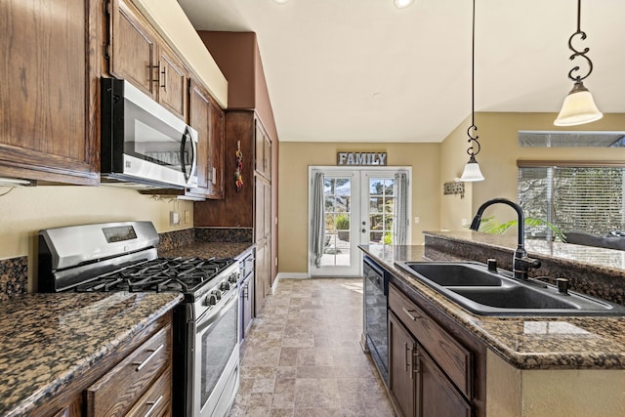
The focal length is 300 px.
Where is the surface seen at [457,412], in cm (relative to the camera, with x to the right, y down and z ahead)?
(49, 69, 101)

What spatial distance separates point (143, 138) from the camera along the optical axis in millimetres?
1428

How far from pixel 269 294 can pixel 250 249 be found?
1.79m

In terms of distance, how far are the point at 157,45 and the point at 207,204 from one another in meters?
1.55

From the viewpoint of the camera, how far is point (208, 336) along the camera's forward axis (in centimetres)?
145

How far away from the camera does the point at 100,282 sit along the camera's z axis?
141 centimetres

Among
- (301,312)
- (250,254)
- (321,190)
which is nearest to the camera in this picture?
(250,254)

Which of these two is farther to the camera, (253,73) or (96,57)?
(253,73)

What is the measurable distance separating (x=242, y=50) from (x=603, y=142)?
5.30 m

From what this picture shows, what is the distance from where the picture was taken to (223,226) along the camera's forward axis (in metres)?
2.98

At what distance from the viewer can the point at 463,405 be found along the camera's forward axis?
0.97m

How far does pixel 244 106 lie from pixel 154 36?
1260mm

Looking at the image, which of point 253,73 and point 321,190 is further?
point 321,190

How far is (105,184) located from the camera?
1638 millimetres

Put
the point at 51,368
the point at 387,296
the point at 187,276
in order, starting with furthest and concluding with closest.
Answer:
the point at 387,296 → the point at 187,276 → the point at 51,368

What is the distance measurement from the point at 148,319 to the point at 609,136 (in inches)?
247

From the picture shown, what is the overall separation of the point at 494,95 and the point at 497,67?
60cm

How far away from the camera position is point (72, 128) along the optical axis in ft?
3.54

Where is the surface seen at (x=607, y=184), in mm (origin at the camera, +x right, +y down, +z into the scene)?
(4432, -366, 4488)

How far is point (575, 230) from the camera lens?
4.50 metres

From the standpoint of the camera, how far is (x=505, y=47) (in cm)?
316

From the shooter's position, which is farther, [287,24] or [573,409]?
[287,24]

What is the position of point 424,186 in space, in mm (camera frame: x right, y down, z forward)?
(1990, -400, 5324)
